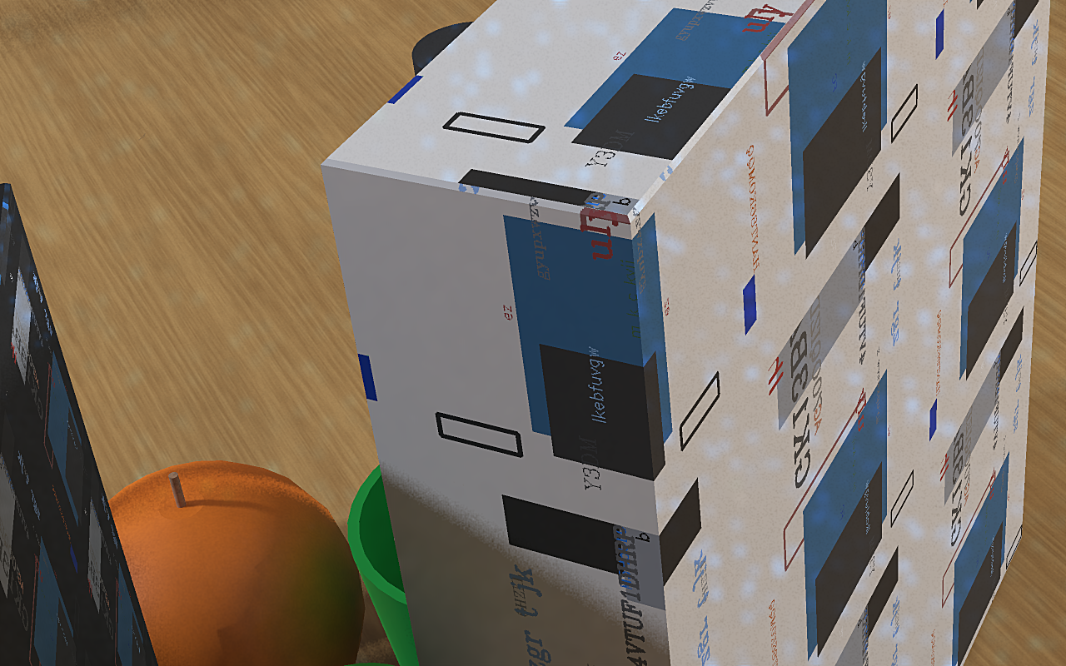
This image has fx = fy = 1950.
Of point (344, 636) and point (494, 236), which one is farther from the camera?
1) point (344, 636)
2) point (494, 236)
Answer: 1)
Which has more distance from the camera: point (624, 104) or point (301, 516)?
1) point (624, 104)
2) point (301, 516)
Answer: 2)
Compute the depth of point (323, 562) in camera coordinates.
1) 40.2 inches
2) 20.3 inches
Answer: 2)
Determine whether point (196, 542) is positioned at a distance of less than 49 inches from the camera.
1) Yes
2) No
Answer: 1)
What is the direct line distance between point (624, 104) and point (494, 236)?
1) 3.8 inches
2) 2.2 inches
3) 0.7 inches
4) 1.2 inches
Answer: 4)
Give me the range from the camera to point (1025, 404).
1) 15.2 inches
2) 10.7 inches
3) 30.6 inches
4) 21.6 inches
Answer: 4)
